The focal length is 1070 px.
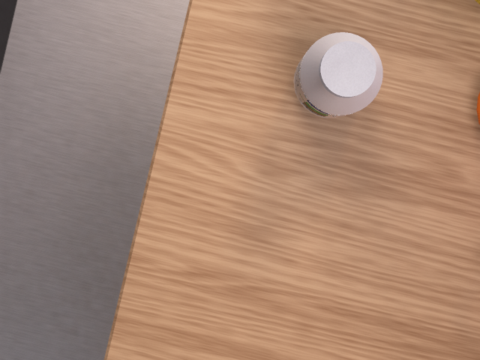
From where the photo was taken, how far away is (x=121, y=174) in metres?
1.303

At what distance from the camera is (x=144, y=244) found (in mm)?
703

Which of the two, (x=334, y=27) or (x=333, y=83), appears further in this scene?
(x=334, y=27)

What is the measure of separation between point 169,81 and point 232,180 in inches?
24.23

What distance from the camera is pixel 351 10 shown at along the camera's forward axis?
698 millimetres

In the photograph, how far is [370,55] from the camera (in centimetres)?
58.0

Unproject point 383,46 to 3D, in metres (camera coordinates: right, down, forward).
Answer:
(0.093, -0.087, 0.698)

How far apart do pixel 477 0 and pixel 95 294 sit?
0.744 meters

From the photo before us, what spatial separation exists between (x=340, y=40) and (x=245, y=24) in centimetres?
11.2

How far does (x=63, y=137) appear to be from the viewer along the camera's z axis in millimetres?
1302

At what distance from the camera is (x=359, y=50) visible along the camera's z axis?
1.902 ft

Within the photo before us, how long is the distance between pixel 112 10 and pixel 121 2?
1.3 centimetres

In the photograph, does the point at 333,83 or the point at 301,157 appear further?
the point at 301,157

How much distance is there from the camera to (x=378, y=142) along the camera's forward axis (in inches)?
27.57

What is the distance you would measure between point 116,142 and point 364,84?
0.753m

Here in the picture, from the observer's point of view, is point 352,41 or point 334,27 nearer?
point 352,41

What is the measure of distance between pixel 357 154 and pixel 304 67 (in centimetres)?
10.7

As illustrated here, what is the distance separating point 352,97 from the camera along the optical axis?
0.598 meters

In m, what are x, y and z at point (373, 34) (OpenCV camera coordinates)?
(0.086, -0.094, 0.698)

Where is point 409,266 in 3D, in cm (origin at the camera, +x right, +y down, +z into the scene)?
(11.1, 5.7, 70.3)

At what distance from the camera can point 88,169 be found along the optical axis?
1303 mm
